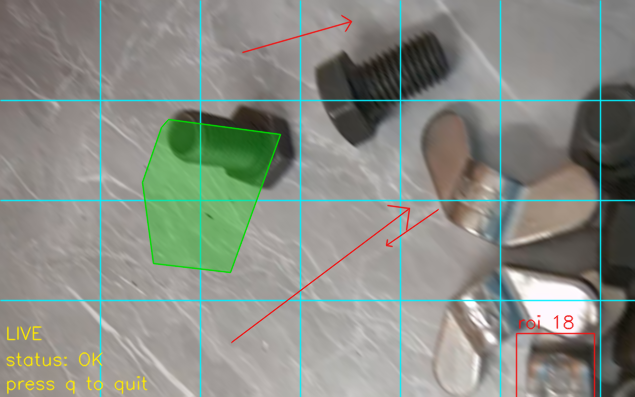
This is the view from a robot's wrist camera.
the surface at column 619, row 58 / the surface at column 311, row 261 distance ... 4.3 inches
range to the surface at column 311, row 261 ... 7.2 inches
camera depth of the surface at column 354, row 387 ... 6.8 inches
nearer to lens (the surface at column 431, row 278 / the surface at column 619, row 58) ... the surface at column 619, row 58
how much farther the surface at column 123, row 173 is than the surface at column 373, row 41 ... 2.3 inches
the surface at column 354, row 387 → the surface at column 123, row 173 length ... 4.6 inches
